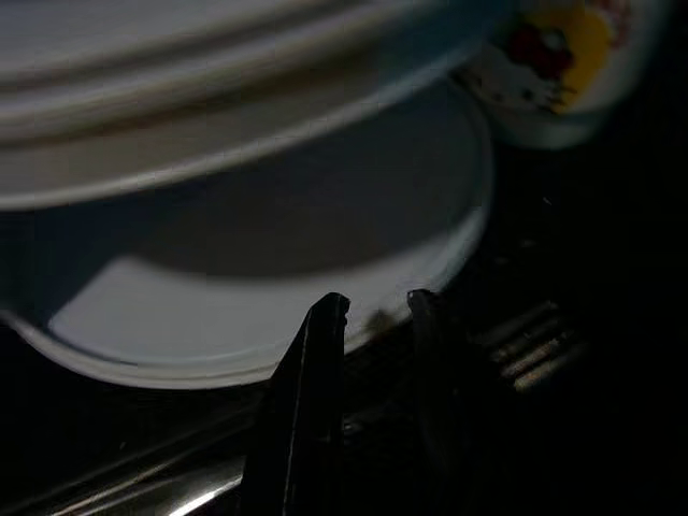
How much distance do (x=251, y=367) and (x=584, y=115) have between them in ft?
0.54

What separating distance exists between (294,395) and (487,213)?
125 millimetres

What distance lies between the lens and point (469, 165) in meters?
0.18

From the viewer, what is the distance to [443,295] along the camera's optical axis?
0.15 m

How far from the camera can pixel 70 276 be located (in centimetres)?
17.2

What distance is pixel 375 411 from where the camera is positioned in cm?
12.4

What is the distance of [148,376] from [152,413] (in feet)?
0.04

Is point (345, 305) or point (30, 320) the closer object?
point (345, 305)

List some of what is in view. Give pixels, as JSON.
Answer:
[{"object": "pale round lid-like dish", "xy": [259, 270]}]

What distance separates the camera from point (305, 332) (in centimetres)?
8.6

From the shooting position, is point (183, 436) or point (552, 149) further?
point (552, 149)

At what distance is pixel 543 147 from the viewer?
0.19 meters

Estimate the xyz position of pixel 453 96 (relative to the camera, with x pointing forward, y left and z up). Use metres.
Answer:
(0.205, -0.049, 0.075)

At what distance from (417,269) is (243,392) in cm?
7.4

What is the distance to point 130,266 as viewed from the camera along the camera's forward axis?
174 mm

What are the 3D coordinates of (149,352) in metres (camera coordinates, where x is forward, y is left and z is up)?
(0.152, 0.070, -0.035)

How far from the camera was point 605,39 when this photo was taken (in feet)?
0.51

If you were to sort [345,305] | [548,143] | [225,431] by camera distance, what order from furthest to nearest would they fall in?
[548,143]
[225,431]
[345,305]
